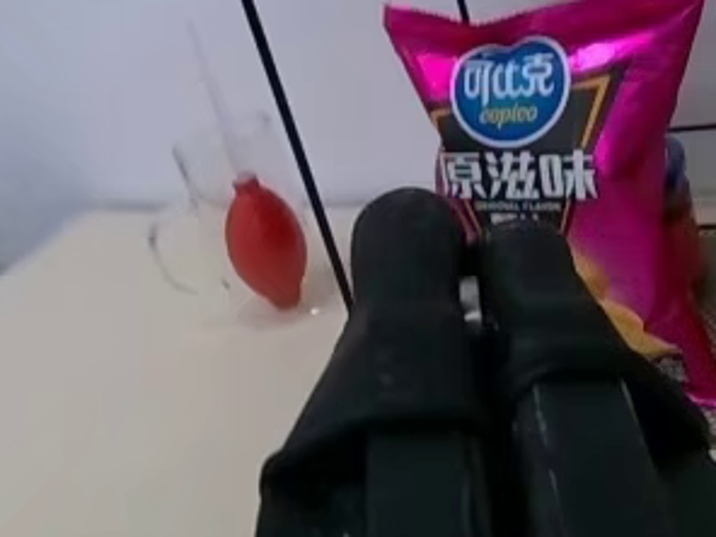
From where the picture was taken, pixel 589,332 is about 7 centimetres away.
Between pixel 605,61 and pixel 477,315, the one that lies farther from the camera is pixel 605,61.
Between pixel 453,228 and pixel 547,25, the one closer to the camera is pixel 453,228.
The scene depth at pixel 424,22 is 43 centimetres.
The camera is separated from pixel 562,126 by 39 centimetres.
distance from pixel 477,315 to pixel 547,25 is roughly 34 centimetres
